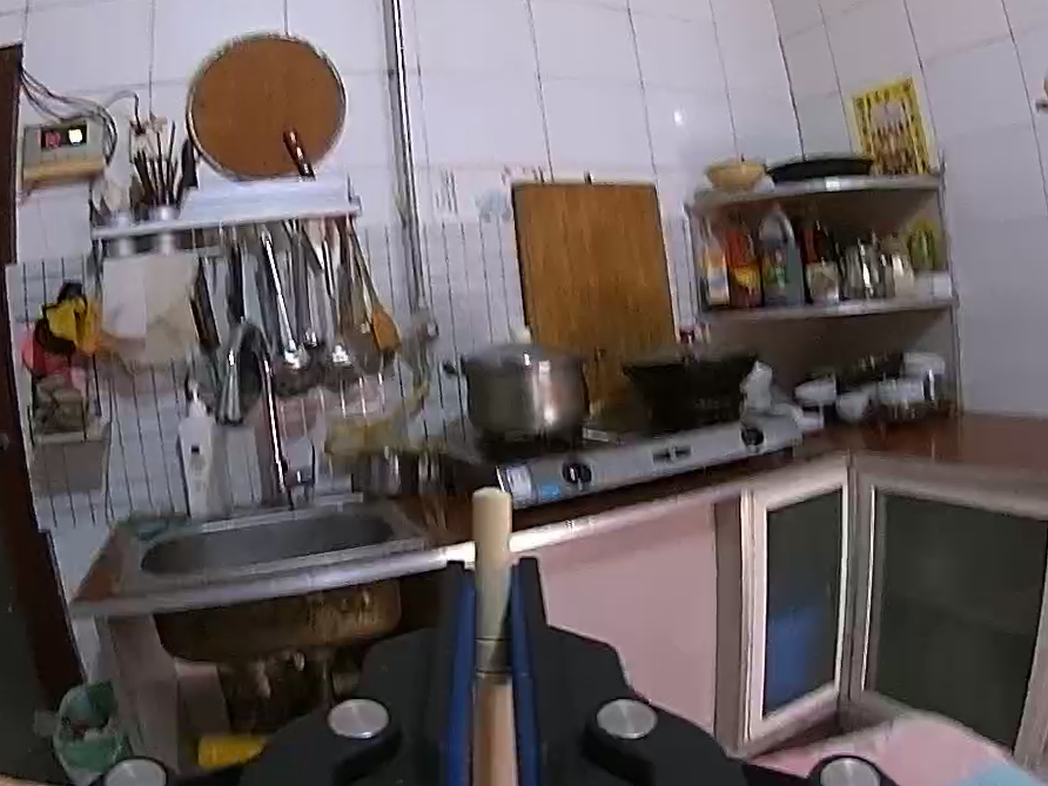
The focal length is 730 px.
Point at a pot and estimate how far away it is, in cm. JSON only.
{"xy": [526, 389], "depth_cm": 136.2}
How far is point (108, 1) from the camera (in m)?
1.381
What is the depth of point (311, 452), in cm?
155.5
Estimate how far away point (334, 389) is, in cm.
157.4
